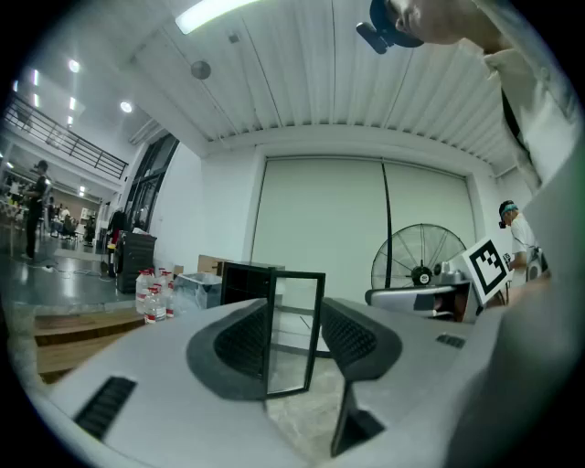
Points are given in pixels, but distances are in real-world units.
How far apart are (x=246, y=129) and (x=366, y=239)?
2.323 m

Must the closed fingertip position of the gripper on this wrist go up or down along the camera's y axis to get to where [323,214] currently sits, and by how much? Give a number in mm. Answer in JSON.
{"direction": "up", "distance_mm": 264}

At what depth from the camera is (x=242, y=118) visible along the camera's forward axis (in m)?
1.548

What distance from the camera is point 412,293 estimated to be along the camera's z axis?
4.54 inches

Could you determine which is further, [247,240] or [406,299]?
[247,240]

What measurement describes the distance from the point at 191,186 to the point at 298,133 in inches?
75.25

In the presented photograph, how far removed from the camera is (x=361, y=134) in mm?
1513

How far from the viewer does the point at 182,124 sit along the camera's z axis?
4.561ft

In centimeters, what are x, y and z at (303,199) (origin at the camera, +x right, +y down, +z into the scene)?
(14.2, -41.3, 176.7)

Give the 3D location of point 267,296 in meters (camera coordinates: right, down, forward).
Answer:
(-0.157, 0.401, 0.787)

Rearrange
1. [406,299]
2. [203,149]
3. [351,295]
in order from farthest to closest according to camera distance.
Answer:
[203,149], [351,295], [406,299]

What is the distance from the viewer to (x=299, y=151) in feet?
6.003

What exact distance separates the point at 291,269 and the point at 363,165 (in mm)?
1712

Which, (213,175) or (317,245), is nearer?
(317,245)

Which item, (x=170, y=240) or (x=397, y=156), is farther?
(x=170, y=240)

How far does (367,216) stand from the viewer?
1.577 meters

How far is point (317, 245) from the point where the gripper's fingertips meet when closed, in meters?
1.551

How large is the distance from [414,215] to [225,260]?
2.484 metres

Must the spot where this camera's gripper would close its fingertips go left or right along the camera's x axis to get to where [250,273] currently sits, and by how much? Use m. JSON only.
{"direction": "left", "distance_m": 0.294}

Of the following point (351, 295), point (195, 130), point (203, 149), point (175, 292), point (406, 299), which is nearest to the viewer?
point (406, 299)

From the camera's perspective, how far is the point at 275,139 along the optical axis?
5.700 feet

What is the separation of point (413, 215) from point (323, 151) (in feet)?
4.955

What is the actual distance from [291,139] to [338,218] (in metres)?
1.259

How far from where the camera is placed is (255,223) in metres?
1.826

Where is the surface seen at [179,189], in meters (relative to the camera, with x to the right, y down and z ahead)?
(-2.050, -0.752, 2.018)

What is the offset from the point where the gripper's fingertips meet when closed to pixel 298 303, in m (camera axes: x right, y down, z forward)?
(0.030, 0.449, 0.786)

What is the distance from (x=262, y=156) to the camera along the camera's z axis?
189.8 cm
